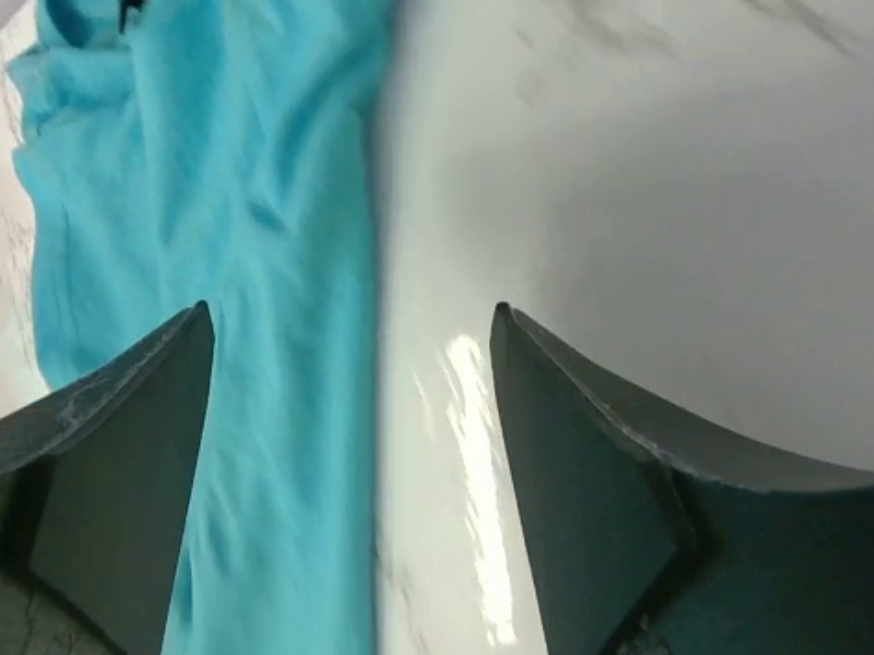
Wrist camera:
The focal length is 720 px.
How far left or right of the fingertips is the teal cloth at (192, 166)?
left 5.1 centimetres
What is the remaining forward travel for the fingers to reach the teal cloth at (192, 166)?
8.2 centimetres
